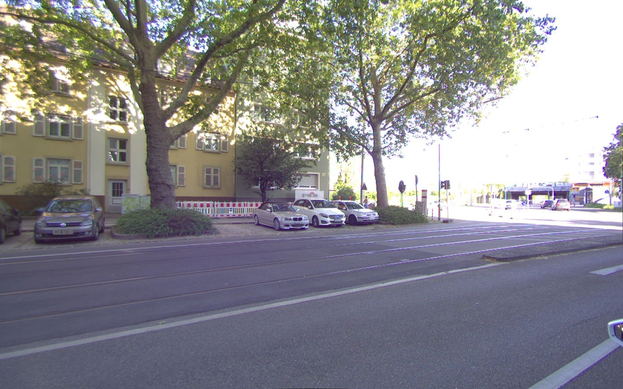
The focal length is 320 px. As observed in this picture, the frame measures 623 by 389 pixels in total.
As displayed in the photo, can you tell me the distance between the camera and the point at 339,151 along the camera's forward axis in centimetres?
2404

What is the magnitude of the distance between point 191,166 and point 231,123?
5030 mm

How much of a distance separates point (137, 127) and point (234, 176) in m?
8.10

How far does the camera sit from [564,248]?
9.02 metres

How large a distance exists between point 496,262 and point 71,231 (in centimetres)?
1296

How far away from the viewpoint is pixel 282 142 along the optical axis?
1014 inches

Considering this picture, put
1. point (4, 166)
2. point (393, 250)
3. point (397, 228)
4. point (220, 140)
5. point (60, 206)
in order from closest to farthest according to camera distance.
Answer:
point (393, 250) < point (60, 206) < point (397, 228) < point (4, 166) < point (220, 140)

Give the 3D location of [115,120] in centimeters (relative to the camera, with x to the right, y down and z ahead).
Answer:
(-1432, -532, 2309)

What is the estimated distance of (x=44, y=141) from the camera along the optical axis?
69.1 ft

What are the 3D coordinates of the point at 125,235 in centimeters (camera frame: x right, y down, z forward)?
(-713, 142, 1207)

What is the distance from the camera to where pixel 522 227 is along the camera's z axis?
16.0 m

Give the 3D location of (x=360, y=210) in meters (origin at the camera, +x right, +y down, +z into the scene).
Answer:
(2.78, 0.79, 18.95)

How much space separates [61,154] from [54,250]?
1700 cm

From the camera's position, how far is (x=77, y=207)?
38.1 ft

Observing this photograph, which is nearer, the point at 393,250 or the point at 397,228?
the point at 393,250

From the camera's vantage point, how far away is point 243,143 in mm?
28127

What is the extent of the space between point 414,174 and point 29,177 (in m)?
25.3

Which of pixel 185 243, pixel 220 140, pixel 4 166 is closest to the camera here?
pixel 185 243

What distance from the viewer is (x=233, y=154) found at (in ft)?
84.8

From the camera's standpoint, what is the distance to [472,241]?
10582 mm

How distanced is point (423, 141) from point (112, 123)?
23.8 m

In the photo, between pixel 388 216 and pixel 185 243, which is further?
pixel 388 216

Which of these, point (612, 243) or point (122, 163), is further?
point (122, 163)
